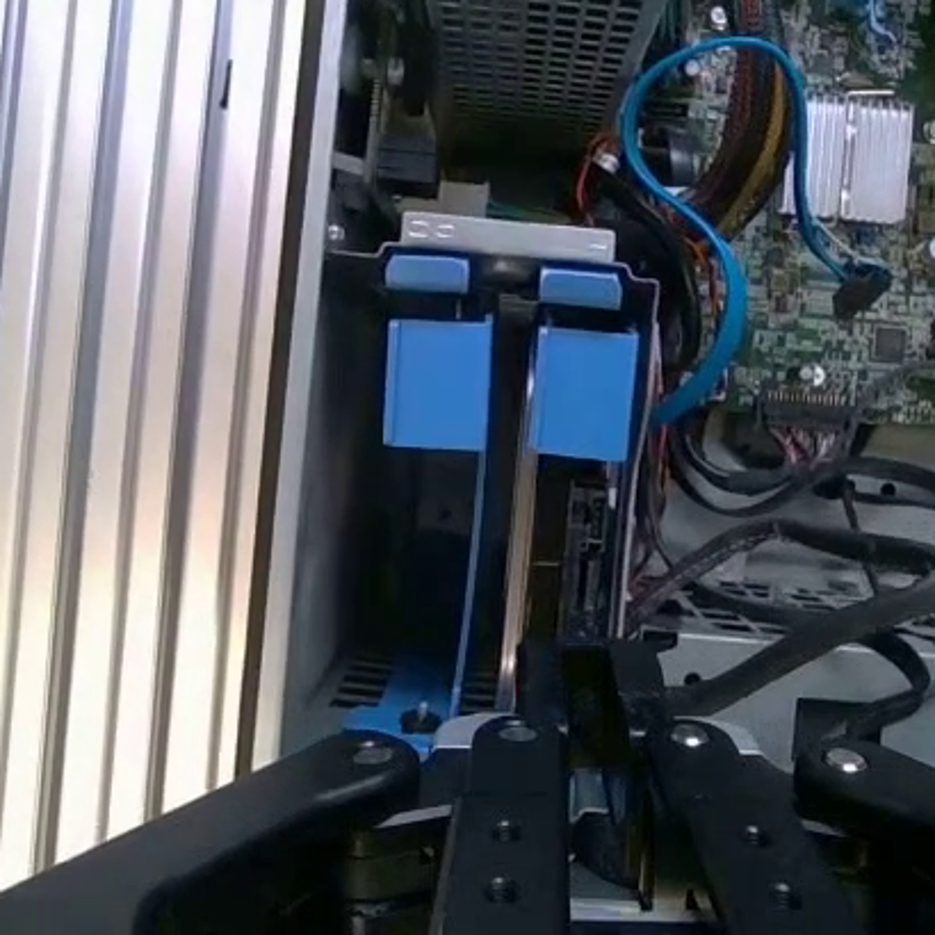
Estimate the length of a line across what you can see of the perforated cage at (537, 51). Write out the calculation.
Real span ≈ 4.9 cm
Edges: (440, 43), (637, 61)
Span in the image = √((637 − 440)² + (61 − 43)²) = 198 px
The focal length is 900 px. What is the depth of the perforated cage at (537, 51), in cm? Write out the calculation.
Distance = focal length × real span ÷ span in the image = 900 × 4.9 ÷ 198 = 22.3 cm
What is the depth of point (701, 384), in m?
0.229
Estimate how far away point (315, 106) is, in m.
0.172
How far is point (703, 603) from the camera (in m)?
0.272
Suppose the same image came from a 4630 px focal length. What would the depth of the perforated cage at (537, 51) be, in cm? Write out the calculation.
Distance = focal length × real span ÷ span in the image = 4630 × 4.9 ÷ 198 = 114.6 cm
